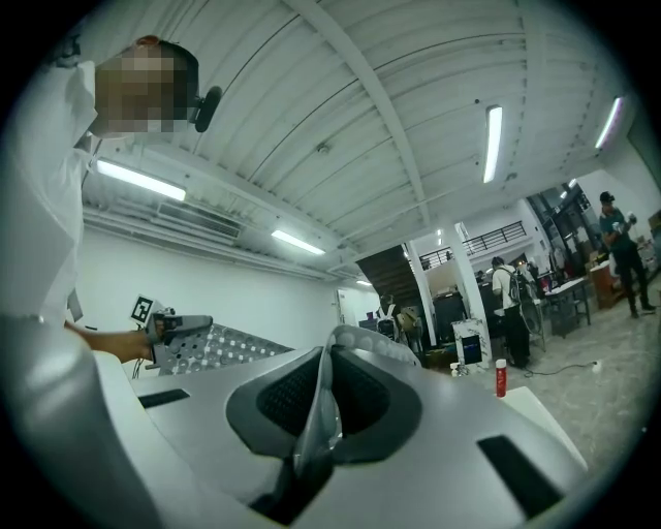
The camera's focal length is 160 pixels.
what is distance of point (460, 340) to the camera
183.6 centimetres
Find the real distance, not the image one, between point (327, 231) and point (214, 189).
191.9 centimetres
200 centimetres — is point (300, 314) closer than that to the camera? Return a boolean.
False
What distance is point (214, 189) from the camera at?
162.9 centimetres
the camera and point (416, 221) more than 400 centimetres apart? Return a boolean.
False
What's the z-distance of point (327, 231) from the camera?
281.7 centimetres
